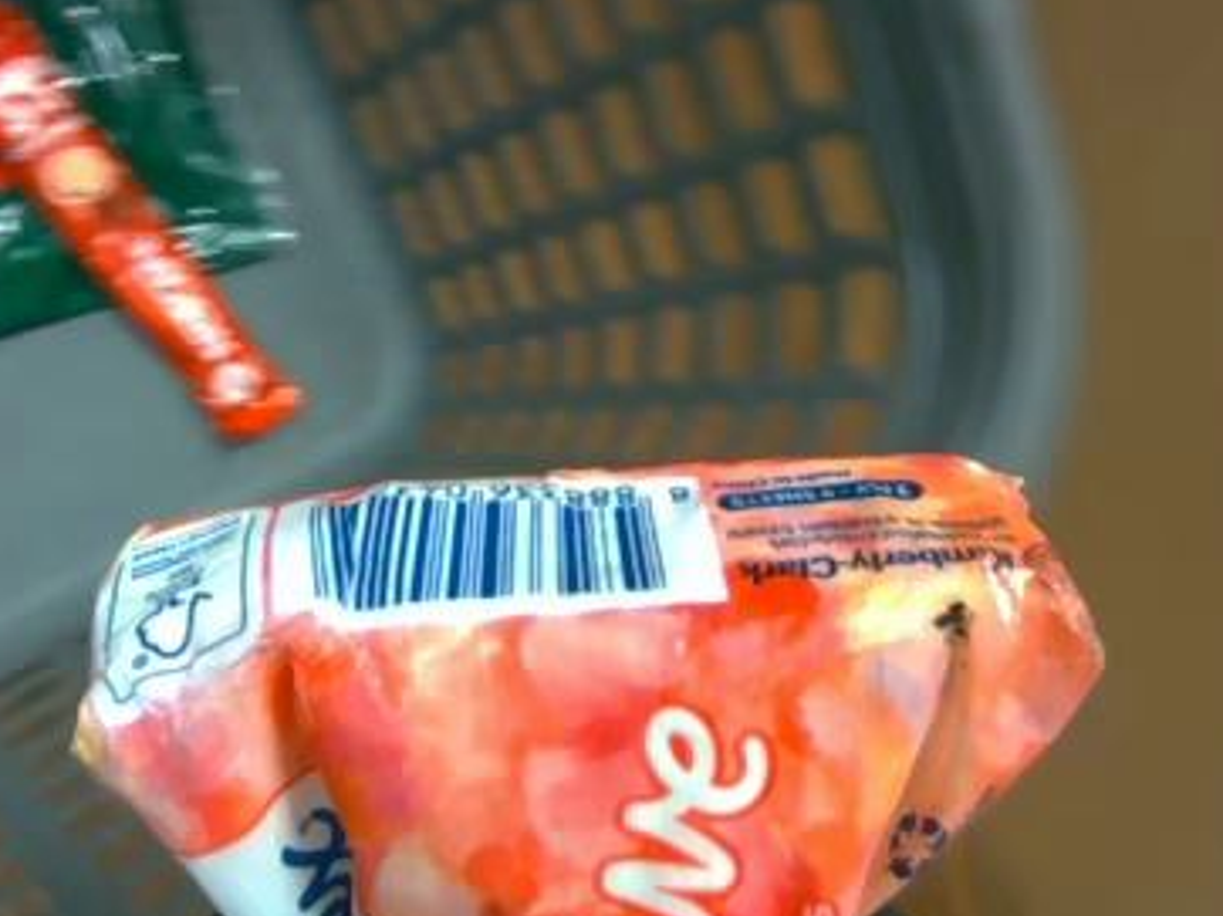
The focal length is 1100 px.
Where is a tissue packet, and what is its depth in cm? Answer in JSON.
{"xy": [552, 735], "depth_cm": 6.6}
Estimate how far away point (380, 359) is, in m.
0.424
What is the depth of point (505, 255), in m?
0.385
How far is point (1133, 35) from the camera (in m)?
0.491
